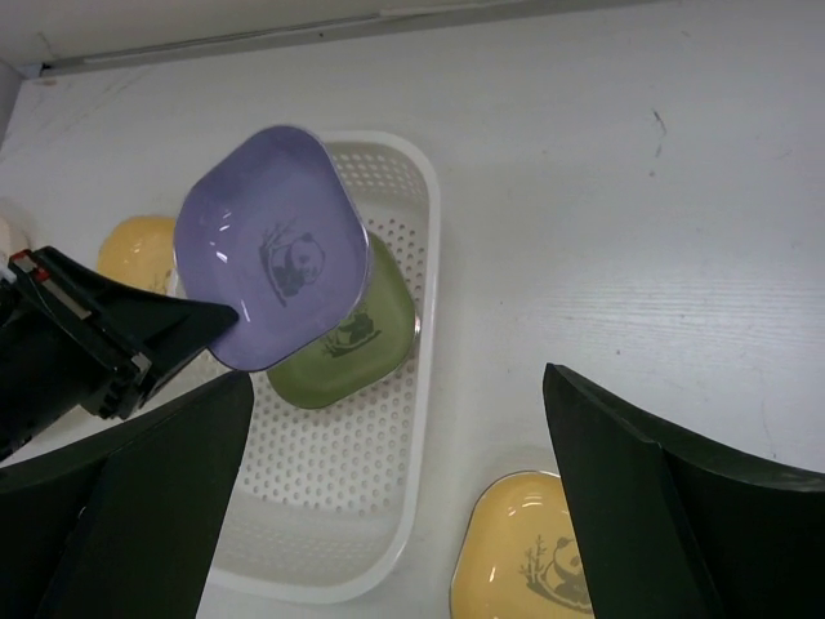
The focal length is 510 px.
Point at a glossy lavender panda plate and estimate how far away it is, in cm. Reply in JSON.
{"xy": [271, 235], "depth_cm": 36.8}
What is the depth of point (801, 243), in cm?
37.6
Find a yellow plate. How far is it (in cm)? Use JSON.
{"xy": [520, 570], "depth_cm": 38.2}
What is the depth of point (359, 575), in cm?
33.5
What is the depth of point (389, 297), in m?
0.45
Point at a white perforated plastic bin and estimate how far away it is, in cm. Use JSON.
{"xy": [322, 506], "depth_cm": 43.7}
